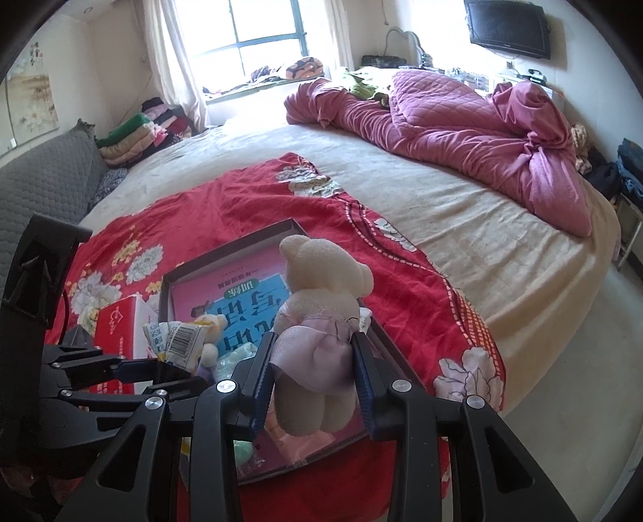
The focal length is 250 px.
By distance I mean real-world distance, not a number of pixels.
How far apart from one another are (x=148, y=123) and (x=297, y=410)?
7.068 ft

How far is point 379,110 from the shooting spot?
0.689 metres

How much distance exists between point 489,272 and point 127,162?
6.982ft

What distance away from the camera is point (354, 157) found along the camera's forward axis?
0.616 meters

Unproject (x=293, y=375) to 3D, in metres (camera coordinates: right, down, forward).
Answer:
(-0.010, 0.044, 0.103)

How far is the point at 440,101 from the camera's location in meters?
0.537

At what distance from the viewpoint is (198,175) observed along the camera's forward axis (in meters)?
0.732

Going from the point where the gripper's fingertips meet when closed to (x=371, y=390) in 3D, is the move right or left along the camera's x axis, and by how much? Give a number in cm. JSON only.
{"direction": "right", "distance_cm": 1.8}

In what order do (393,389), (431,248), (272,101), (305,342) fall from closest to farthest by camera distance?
(393,389) < (305,342) < (431,248) < (272,101)

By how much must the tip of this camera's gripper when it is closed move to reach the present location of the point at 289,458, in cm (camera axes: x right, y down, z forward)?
(-2.1, 9.7, 1.5)

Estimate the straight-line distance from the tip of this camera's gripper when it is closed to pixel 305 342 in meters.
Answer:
0.021

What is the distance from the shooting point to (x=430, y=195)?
424mm

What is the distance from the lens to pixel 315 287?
0.130 meters

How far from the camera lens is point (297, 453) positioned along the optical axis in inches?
5.74

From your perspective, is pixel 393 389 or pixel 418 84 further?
pixel 418 84

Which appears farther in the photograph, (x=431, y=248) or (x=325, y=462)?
(x=431, y=248)

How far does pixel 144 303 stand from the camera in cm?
24.6

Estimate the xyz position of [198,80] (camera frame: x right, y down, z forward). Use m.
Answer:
(-1.214, -1.997, 1.743)

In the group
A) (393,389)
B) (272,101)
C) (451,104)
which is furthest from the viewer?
(272,101)

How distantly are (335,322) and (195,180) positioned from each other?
2.561ft

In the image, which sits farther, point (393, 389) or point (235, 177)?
point (235, 177)

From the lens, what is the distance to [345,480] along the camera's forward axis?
0.155 meters

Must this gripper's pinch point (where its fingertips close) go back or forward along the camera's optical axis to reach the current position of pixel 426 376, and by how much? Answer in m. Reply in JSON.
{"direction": "forward", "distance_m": 0.074}

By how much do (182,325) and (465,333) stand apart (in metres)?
0.265

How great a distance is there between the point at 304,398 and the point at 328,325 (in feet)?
0.121

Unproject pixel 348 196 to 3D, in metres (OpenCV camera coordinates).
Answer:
(0.060, -0.149, 0.451)

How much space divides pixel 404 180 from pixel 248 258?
14.05 inches
